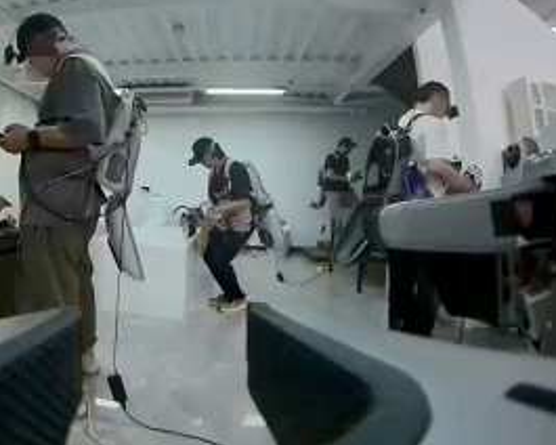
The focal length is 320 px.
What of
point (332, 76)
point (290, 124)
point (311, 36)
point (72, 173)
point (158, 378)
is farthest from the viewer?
point (290, 124)

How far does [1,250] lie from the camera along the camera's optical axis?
37.60 inches

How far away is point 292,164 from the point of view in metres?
5.063

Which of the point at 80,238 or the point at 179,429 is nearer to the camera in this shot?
the point at 80,238

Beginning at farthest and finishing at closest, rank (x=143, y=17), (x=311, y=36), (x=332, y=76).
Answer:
1. (x=332, y=76)
2. (x=311, y=36)
3. (x=143, y=17)

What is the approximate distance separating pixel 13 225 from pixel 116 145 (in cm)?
67.1

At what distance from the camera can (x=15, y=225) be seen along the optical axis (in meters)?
1.106

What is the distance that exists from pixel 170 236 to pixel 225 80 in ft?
8.630

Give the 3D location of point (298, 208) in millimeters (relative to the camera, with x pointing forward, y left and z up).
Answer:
(5185, -334, 211)

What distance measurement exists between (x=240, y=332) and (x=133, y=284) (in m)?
0.868

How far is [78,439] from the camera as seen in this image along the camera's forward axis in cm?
93.4

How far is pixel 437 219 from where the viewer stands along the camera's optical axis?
0.180 m

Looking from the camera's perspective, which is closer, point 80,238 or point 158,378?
point 80,238

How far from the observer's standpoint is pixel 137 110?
42.66 inches

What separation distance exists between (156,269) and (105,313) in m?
0.510

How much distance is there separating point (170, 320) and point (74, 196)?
1.598 meters

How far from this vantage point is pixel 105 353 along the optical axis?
5.252ft

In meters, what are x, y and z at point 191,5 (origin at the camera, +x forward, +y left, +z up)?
(2.352, 0.667, 1.953)

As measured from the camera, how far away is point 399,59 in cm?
389.3

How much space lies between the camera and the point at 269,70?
4.264 metres

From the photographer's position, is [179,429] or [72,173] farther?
[179,429]

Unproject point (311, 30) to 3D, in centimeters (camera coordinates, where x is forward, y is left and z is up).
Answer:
(324.0, -49.0, 210.0)

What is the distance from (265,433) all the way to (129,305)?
1502 mm
